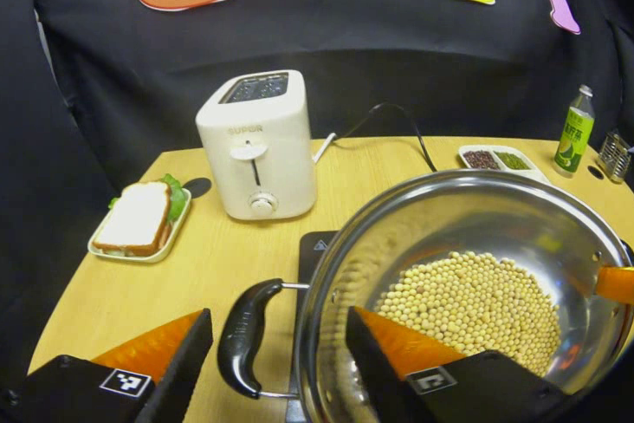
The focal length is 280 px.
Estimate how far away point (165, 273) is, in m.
0.275
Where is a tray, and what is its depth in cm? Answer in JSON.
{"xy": [118, 257], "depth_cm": 27.6}
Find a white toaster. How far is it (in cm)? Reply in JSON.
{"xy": [253, 117], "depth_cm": 24.7}
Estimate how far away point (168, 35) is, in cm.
40.7
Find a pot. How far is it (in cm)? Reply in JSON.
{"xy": [503, 214], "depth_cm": 18.4}
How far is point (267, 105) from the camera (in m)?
0.252
